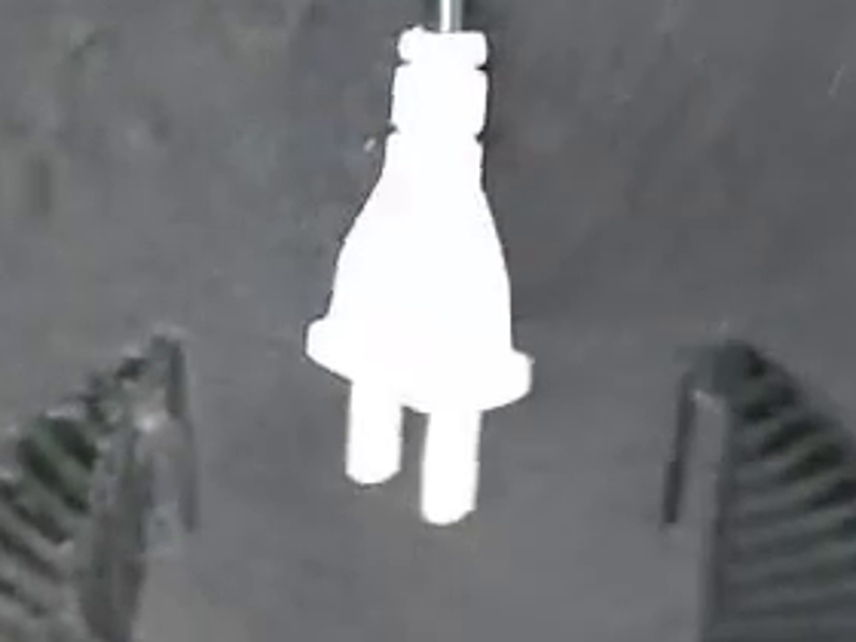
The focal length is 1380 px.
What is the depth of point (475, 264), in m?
0.15
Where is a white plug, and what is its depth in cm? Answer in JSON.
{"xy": [414, 331], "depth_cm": 14.5}
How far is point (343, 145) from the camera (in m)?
0.15
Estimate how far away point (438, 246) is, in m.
0.14
